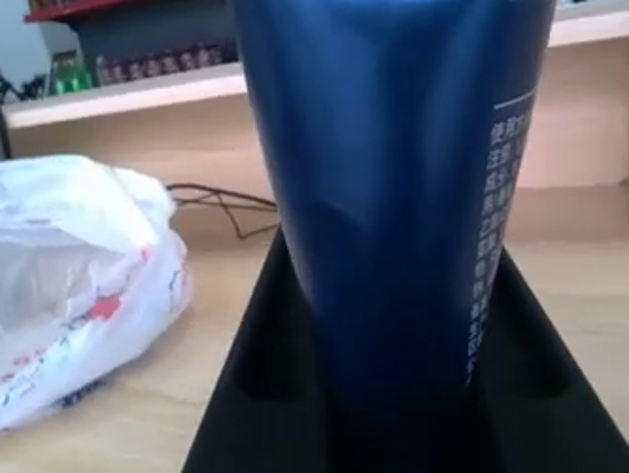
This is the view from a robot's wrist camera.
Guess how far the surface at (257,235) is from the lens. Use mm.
From where the picture was taken, the surface at (257,235) is about 696 millimetres away.
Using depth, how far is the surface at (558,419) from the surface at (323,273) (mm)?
The actual distance between the surface at (558,419) and the surface at (323,273) is close to 34 millimetres.
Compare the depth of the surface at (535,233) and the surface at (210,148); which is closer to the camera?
In the depth comparison of the surface at (535,233) and the surface at (210,148), the closer one is the surface at (535,233).
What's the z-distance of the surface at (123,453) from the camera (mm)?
The photo places the surface at (123,453) at a depth of 389 millimetres.
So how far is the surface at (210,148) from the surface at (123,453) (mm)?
The distance of the surface at (210,148) from the surface at (123,453) is about 465 millimetres.
